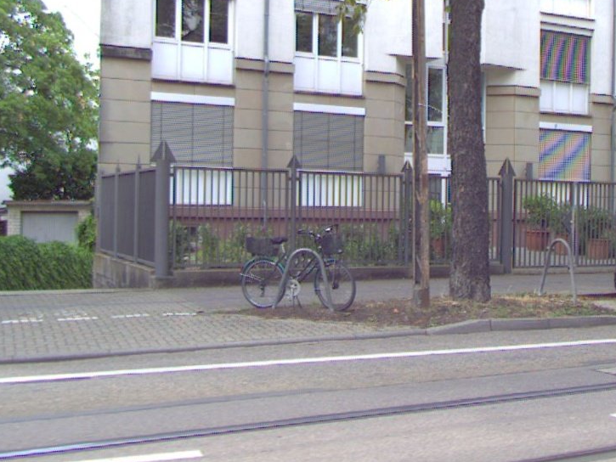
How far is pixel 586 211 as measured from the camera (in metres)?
21.8

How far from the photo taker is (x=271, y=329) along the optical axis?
10.3 meters

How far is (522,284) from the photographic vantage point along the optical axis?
14404 mm

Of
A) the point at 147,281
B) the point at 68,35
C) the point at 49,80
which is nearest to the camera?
the point at 147,281

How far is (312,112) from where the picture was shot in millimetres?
22196

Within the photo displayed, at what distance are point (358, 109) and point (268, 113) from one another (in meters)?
2.68

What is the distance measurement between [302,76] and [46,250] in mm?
10173

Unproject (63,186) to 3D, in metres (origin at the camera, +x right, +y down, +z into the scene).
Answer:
(-11.70, -2.06, 40.52)

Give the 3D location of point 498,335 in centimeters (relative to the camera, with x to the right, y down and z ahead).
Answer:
(226, 118, 989)

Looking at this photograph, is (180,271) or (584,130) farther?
(584,130)

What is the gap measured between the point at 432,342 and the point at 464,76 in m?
4.50

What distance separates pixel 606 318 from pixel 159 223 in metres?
7.44

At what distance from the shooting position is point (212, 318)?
10834mm

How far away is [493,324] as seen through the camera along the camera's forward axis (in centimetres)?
1067

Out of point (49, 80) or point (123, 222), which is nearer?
point (123, 222)

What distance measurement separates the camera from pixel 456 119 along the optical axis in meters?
12.1

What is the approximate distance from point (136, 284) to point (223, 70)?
876cm

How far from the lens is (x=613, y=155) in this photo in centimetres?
2675

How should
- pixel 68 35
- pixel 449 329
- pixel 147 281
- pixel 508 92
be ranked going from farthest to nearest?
pixel 68 35 → pixel 508 92 → pixel 147 281 → pixel 449 329

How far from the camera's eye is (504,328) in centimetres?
1055

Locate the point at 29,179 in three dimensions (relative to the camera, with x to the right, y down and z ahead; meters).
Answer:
(-12.58, -2.25, 38.28)

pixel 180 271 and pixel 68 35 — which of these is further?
pixel 68 35

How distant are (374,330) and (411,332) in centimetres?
46
